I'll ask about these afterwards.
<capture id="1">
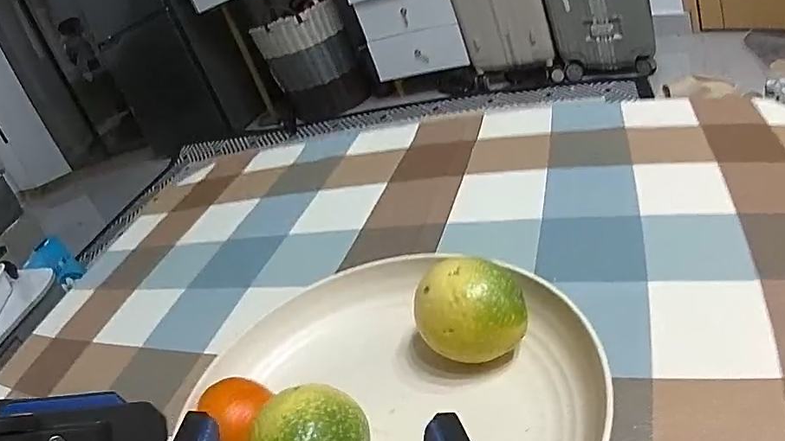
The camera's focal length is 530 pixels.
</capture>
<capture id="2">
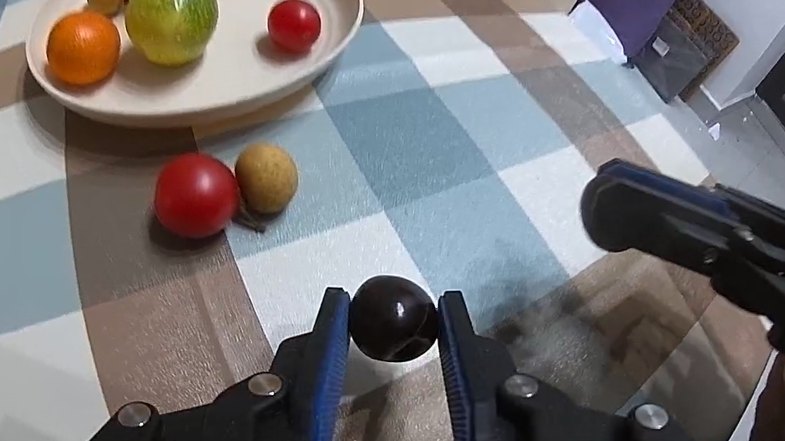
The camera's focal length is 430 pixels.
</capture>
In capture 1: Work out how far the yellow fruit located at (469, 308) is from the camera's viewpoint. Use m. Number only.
0.219
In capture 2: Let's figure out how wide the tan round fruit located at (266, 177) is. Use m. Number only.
0.023
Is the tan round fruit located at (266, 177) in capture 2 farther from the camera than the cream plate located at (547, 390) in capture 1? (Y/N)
N
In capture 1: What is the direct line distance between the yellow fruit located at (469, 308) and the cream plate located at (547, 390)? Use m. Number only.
0.051
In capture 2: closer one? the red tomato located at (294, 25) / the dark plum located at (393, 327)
dark plum
